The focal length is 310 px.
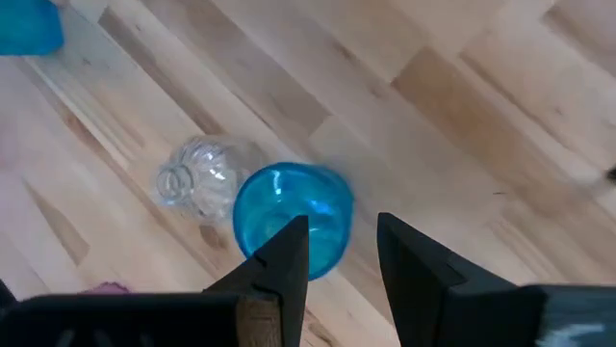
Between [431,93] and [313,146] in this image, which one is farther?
[313,146]

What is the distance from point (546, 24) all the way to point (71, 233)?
0.460 meters

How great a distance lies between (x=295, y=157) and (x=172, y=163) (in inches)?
3.66

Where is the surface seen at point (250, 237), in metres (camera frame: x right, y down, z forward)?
(-0.036, 0.036, 0.178)

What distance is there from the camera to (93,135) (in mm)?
311

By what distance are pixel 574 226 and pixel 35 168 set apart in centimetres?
49.8

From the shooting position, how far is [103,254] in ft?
1.055

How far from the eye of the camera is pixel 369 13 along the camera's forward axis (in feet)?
0.756

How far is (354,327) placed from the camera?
25.5 centimetres

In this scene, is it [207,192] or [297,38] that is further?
[297,38]

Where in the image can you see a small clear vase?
(197,178)

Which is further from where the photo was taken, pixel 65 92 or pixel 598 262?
pixel 65 92

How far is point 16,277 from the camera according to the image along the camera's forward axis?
360 mm

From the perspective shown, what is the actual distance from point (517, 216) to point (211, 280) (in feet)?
0.844

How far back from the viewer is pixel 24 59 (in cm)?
32.7

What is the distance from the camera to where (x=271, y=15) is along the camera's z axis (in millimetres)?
250

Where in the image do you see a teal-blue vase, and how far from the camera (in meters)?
[329,216], 0.171 meters

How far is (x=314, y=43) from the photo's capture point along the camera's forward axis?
0.243 m

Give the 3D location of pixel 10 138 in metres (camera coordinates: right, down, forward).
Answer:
(-0.338, -0.039, 0.343)
